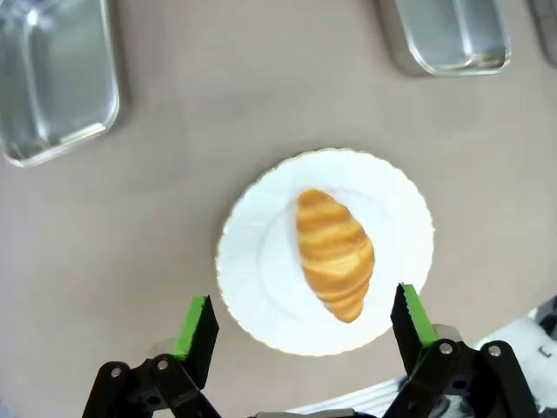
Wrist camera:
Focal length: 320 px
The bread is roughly 6.6cm across.
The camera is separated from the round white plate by 30.7cm.
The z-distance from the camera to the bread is 26.9cm.
